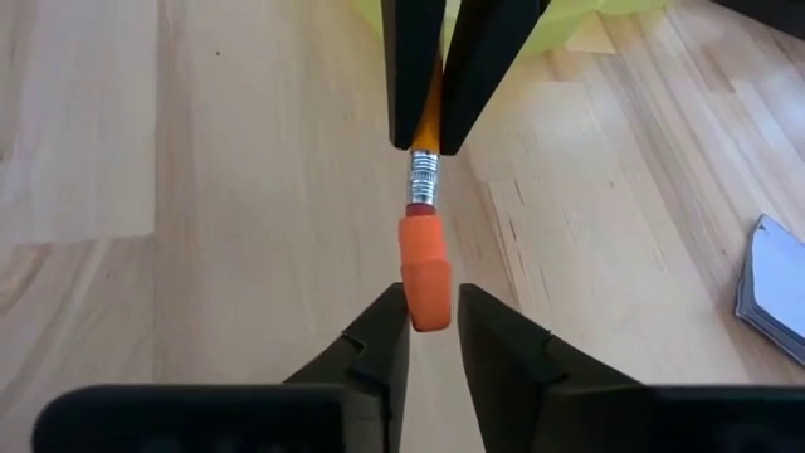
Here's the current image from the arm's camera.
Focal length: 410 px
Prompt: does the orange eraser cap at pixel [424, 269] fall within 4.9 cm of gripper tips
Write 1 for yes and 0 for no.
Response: 1

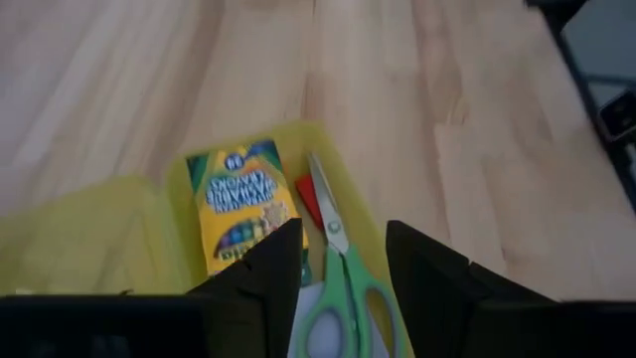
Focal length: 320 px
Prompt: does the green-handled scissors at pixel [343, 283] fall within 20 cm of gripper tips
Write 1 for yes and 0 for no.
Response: 1

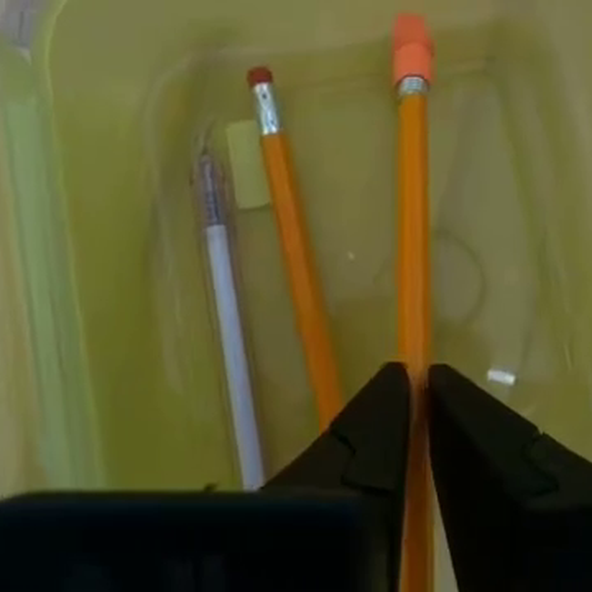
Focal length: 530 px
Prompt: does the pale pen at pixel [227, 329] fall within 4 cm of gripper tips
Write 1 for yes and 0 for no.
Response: 0

